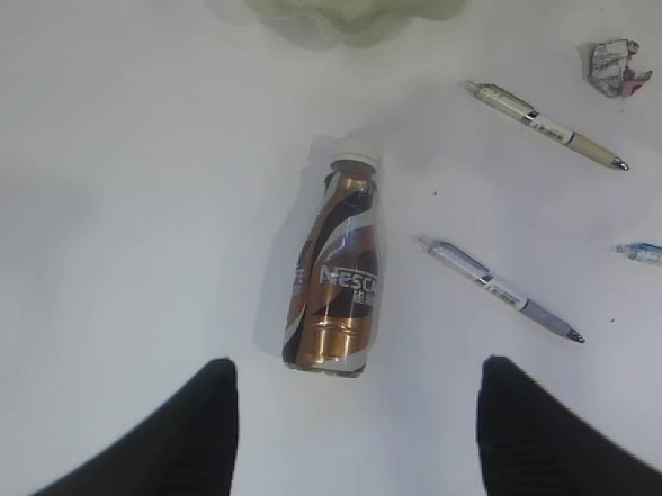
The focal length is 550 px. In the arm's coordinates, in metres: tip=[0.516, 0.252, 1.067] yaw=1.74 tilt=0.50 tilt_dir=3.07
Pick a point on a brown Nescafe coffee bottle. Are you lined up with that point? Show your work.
Brown Nescafe coffee bottle: pixel (329, 331)
Going straight down, the gripper lands at: (306, 343)
Offset right in the image ~ 0.015 m
Offset up in the image ~ 0.009 m
Image right, in the arm's axes = (cos(yaw), sin(yaw)) = (cos(1.74), sin(1.74)) = (-0.168, 0.986)
Image up, in the arm's axes = (-sin(yaw), cos(yaw)) = (-0.986, -0.168)
Move = offset right * image right + offset up * image up = 0.015 * (-0.168, 0.986) + 0.009 * (-0.986, -0.168) = (-0.011, 0.013) m
New position = tip + move = (0.516, 0.252) + (-0.011, 0.013) = (0.505, 0.265) m
Distance to move = sqrt((-0.011)**2 + 0.013**2) = 0.017 m
Lined up (within 0.02 m)? 0.017 < 0.02, so yes
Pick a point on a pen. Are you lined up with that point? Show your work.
Pen: pixel (456, 259)
Going straight down, the gripper lands at: (306, 343)
Offset right in the image ~ 0.115 m
Offset up in the image ~ 0.062 m
Image right, in the arm's axes = (cos(yaw), sin(yaw)) = (cos(1.74), sin(1.74)) = (-0.168, 0.986)
Image up, in the arm's axes = (-sin(yaw), cos(yaw)) = (-0.986, -0.168)
Move = offset right * image right + offset up * image up = 0.115 * (-0.168, 0.986) + 0.062 * (-0.986, -0.168) = (-0.080, 0.103) m
New position = tip + move = (0.516, 0.252) + (-0.080, 0.103) = (0.436, 0.355) m
Distance to move = sqrt((-0.080)**2 + 0.103**2) = 0.130 m
Lined up (within 0.02 m)? 0.130 >= 0.02, so no
